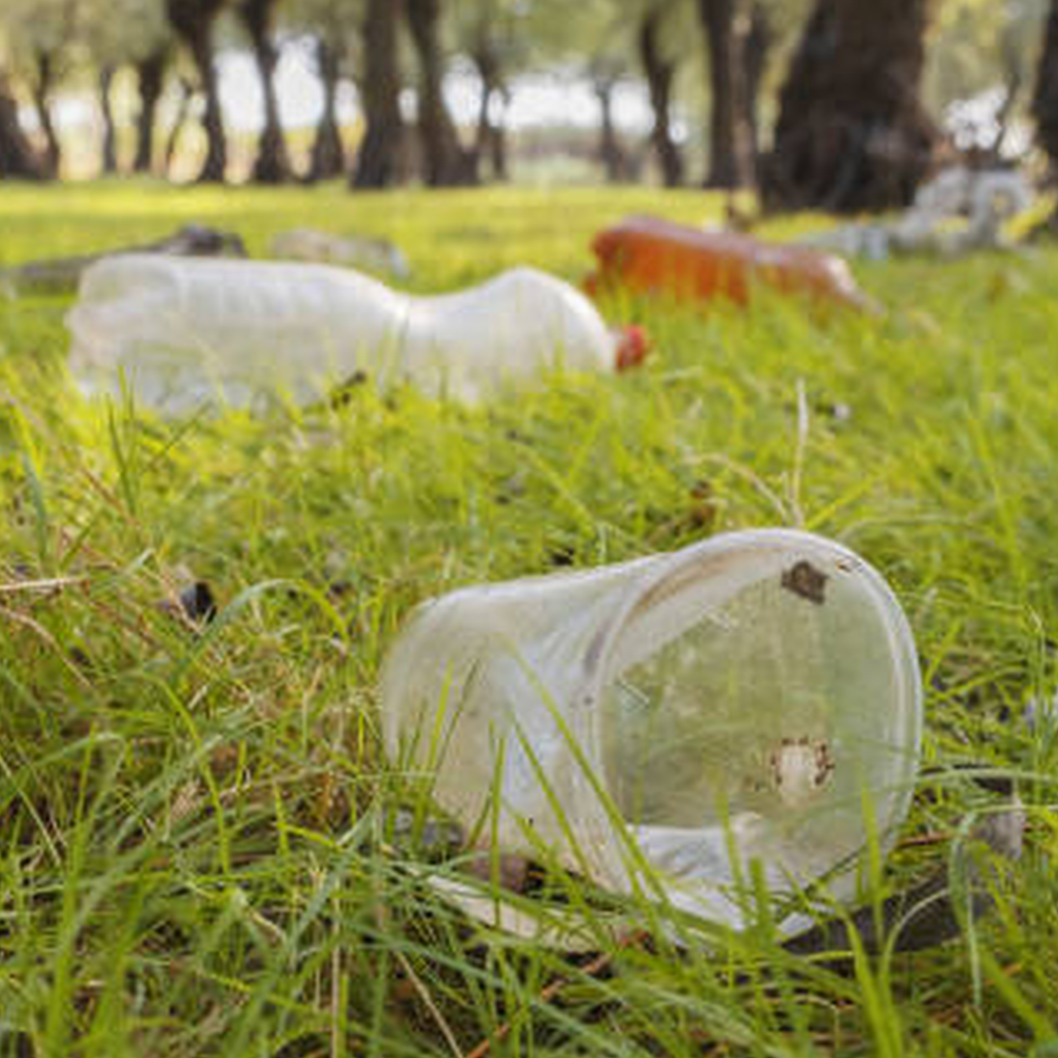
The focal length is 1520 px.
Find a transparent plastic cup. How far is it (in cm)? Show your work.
Position in the image: (670, 716)
Endpoints: (384, 710), (916, 730)
Span in the image = √((916 - 384)² + (730 - 710)²) = 532 px
True span ≈ 9.5 cm
Distance from the camera = focal length · true span / span in the image = 1520 · 9.5 / 532 = 27.1 cm
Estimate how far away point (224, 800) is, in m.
0.284
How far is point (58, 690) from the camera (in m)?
0.304
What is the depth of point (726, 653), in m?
0.272
